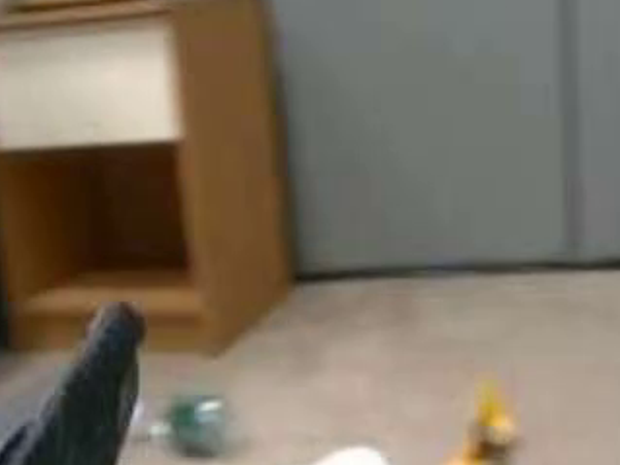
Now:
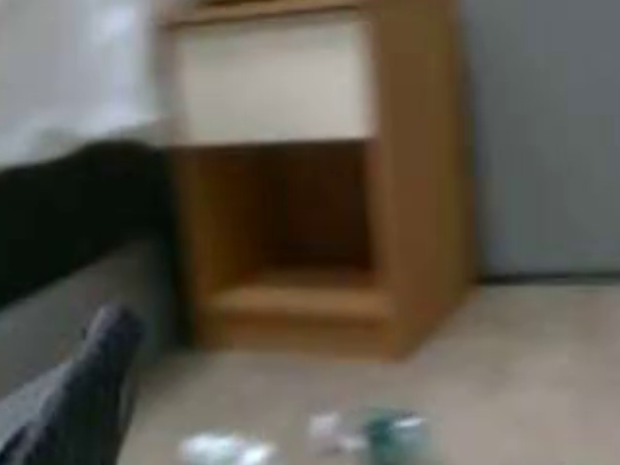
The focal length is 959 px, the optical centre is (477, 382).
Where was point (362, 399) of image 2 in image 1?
[175, 390]
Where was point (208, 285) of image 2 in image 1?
[23, 286]
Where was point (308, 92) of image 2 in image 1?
[117, 96]
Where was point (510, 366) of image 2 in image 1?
[319, 355]
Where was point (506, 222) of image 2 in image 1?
[320, 220]
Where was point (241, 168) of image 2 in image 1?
[55, 171]
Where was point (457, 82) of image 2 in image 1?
[270, 87]
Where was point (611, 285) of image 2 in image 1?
[423, 278]
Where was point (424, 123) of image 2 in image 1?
[235, 126]
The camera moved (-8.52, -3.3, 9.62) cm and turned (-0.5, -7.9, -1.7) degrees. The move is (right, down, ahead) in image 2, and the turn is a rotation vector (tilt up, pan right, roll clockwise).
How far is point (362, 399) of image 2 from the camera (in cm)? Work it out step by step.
Match in image 1: (175, 390)
Lens distortion: small
Without the rotation = (175, 390) rotated by (0.5, 7.9, 1.7) degrees = (315, 375)
Parallax in x = 315 − 362 = -47 px
Pixels from centre = 315 − 477 = -162 px
Depth = (focal length × move right − pixels from centre × move ahead) / parallax = (959 × (-8.52) − (-162) × 9.62) / (-47) = (-8170.68 − (-1558.44)) / (-47) = -6612.24 / (-47) = 140.7 cm
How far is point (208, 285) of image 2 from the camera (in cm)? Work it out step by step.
Match in image 1: (23, 286)
Lens distortion: small, but non-square pixels can throw off triangulation
Estimated depth ≈ 159.7 cm
